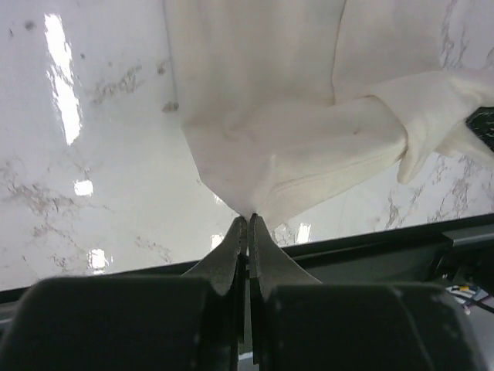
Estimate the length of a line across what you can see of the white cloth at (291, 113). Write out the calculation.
True size ≈ 18.1 cm
Endpoints: (180, 113), (471, 113)
Size in the image = 471 - 180 = 291 px
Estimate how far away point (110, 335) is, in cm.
3.0
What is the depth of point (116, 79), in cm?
19.0
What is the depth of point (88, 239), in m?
0.232
